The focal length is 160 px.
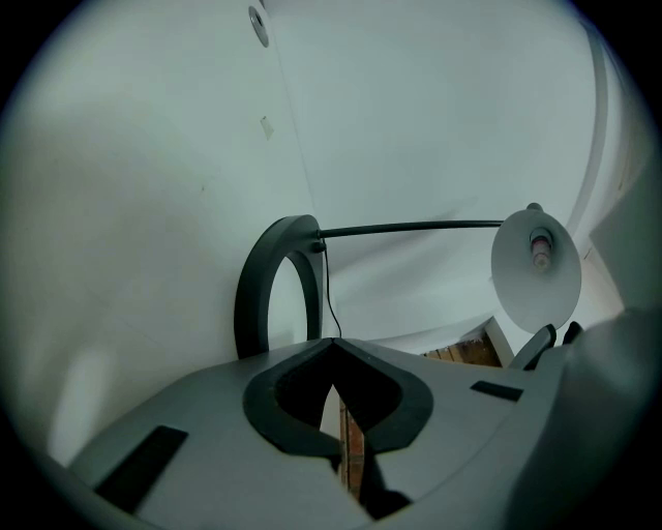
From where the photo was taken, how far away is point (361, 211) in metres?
0.33

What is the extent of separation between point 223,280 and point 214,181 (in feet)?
0.18

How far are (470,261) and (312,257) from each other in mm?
550

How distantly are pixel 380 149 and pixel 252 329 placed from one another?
332 mm

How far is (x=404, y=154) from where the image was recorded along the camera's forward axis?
247mm

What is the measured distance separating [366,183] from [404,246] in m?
0.20

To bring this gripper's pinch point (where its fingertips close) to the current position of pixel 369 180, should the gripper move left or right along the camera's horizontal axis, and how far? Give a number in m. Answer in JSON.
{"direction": "right", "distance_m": 0.072}

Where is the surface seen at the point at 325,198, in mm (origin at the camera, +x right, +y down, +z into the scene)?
(-9, -135, 310)

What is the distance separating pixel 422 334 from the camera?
43.3 cm

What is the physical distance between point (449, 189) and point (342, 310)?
45.3 cm

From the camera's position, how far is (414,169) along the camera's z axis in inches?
10.41

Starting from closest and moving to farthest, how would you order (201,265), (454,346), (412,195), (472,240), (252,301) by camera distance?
1. (201,265)
2. (252,301)
3. (412,195)
4. (472,240)
5. (454,346)

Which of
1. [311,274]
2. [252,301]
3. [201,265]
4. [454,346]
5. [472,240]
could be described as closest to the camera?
[201,265]

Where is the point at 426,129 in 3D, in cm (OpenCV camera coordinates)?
(18.1, -24.9, 21.0)

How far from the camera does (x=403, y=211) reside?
32.4cm

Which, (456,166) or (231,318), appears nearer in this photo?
(231,318)

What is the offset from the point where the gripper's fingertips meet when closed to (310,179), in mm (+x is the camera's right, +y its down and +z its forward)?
(-45, -218, 176)

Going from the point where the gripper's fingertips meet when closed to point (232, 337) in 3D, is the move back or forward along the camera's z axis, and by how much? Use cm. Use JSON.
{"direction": "back", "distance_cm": 2.8}

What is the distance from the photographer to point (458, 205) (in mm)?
305

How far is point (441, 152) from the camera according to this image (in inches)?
9.26

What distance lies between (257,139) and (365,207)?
255 millimetres

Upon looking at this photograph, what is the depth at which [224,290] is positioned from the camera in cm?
7.5

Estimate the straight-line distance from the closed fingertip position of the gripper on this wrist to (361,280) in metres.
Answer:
0.36

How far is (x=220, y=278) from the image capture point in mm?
73

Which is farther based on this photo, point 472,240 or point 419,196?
point 472,240

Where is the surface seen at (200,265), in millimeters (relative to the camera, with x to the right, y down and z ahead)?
(-60, 1, 60)

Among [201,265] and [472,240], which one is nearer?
[201,265]
